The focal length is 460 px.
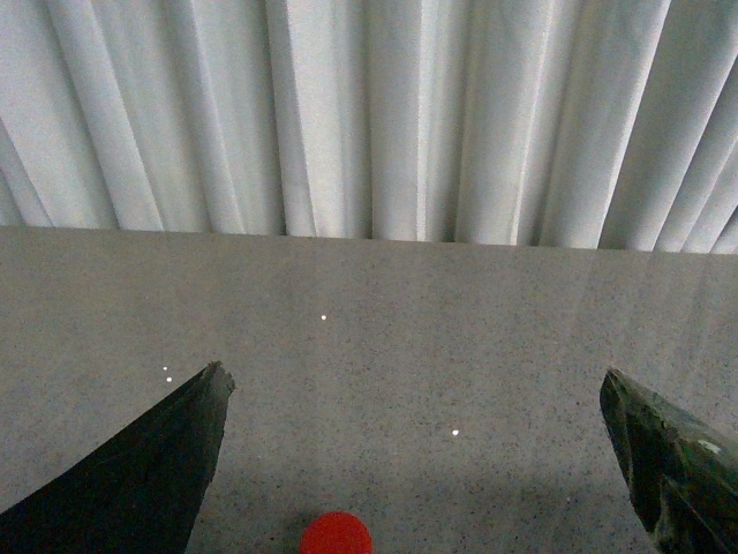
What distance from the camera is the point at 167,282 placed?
0.607 m

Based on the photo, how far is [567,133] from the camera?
0.600 m

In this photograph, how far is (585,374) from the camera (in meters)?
0.447

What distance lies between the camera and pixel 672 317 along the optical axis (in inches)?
20.82

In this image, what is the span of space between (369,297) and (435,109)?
265 mm

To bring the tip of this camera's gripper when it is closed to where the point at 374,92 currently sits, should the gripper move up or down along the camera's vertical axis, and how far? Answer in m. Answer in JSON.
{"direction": "up", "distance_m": 0.266}

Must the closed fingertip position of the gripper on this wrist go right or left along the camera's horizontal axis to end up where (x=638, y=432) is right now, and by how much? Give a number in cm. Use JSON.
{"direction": "right", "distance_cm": 4.2}

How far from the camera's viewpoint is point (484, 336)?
1.642 ft

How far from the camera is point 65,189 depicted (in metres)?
0.691

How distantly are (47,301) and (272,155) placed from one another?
1.129 feet

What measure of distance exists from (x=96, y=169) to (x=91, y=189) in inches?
1.42

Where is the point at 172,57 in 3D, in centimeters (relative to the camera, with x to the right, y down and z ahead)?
(-25.0, -28.8, 58.0)

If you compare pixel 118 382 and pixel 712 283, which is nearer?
pixel 118 382

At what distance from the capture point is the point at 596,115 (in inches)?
22.19

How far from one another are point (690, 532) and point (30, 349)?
1.927 feet

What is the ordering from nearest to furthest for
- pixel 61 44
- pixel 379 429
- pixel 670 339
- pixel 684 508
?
pixel 684 508 < pixel 379 429 < pixel 670 339 < pixel 61 44

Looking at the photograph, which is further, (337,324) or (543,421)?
(337,324)

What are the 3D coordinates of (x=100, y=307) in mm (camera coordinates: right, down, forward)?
(-325, 29, 554)

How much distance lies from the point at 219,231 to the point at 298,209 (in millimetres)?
146

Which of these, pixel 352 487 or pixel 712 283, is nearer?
pixel 352 487

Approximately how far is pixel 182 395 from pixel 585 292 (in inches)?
22.81

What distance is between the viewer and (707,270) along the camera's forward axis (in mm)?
618

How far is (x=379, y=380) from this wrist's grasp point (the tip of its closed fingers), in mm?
348

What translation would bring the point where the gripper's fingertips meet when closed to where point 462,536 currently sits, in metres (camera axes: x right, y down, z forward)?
(0.055, 0.150, 0.208)

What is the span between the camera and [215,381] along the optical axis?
0.091m

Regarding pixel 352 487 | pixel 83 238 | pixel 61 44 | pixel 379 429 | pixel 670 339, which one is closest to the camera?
pixel 352 487

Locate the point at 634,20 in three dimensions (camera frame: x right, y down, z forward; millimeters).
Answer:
(289, -286, 495)
